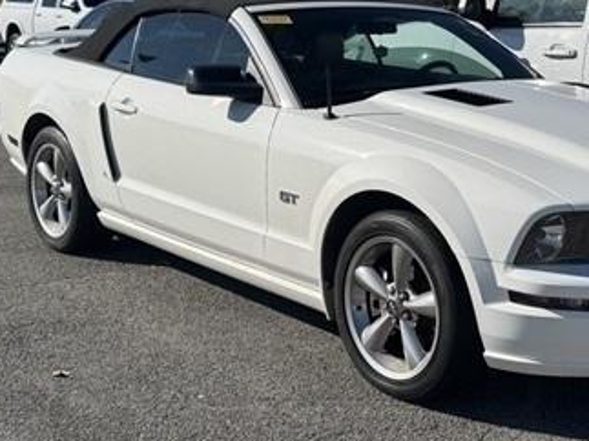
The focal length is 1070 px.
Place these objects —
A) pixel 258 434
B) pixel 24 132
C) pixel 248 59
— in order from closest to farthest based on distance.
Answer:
1. pixel 258 434
2. pixel 248 59
3. pixel 24 132

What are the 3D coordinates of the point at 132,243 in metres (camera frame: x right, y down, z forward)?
(-0.96, 0.13, 6.50)

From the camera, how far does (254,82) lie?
4.67 meters

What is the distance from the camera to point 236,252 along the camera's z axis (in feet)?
15.6

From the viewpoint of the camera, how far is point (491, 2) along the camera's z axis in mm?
7810

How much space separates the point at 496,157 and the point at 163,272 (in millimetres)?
2540

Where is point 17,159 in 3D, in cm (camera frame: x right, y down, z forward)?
(-171, -38, 678)

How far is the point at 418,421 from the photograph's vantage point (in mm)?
3887

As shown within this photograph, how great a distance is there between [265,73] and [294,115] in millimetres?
321

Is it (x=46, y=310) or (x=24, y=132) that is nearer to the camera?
(x=46, y=310)

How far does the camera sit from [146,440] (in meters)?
3.78

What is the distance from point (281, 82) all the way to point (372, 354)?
1.26 m

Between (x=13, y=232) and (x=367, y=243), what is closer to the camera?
(x=367, y=243)

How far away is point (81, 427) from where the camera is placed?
153 inches

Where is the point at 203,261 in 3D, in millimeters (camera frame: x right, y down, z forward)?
(-422, 190, 5050)

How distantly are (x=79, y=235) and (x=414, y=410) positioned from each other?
276cm

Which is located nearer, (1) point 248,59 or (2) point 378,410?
(2) point 378,410

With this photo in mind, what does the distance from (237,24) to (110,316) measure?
58.6 inches

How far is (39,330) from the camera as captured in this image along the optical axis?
16.2ft

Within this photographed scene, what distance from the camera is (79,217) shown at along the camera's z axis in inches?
237

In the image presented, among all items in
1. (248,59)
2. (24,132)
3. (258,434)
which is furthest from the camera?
(24,132)

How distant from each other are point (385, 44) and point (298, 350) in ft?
5.05

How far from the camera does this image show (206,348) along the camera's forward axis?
15.3 feet
